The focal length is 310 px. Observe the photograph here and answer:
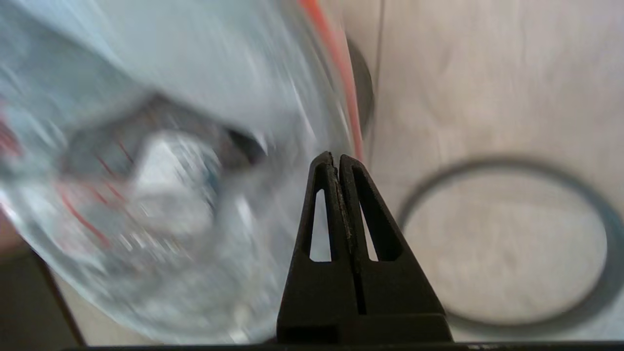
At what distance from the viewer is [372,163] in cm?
41.1

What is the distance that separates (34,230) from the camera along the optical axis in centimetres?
21.6

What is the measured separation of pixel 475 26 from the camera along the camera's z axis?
0.319 metres

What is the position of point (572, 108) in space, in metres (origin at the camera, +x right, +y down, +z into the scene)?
(0.268, -0.071, 0.320)

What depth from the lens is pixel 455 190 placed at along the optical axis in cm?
38.8

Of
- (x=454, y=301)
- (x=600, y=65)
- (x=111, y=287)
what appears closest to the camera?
(x=111, y=287)

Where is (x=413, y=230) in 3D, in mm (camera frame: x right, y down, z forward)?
(137, 72, 423)

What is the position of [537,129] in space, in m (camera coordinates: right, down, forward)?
(0.245, -0.051, 0.337)

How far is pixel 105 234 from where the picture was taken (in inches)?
8.73

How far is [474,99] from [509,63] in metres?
0.047

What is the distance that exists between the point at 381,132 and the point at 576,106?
201 millimetres

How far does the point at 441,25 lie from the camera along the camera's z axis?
0.328 metres

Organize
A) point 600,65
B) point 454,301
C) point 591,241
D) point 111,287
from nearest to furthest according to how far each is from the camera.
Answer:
1. point 111,287
2. point 600,65
3. point 591,241
4. point 454,301

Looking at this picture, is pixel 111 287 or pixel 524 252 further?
pixel 524 252

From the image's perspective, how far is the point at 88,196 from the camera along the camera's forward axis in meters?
0.224

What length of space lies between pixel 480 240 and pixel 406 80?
0.224 meters

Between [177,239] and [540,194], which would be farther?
[540,194]

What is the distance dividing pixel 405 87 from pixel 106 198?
1.037 ft

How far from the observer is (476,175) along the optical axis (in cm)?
37.3

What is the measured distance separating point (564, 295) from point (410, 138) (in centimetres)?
27.8

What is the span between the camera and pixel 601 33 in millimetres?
290

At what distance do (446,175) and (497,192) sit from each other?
6.2 centimetres

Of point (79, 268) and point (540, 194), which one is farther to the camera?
point (540, 194)
